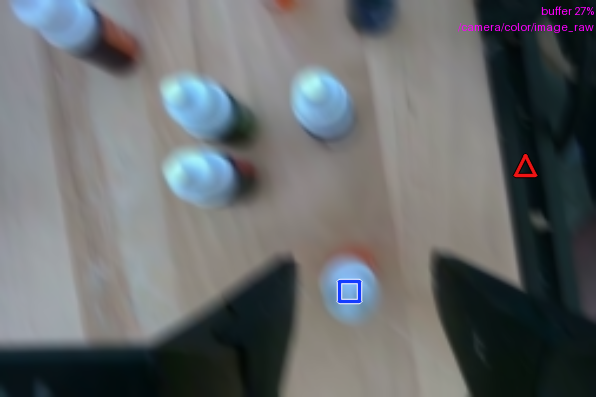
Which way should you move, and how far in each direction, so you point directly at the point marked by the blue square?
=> left by 0.4cm, down by 0.4cm
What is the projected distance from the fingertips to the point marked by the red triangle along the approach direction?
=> 3.9cm
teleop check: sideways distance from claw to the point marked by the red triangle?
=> right by 6.6cm
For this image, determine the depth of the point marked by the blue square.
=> 10.3cm
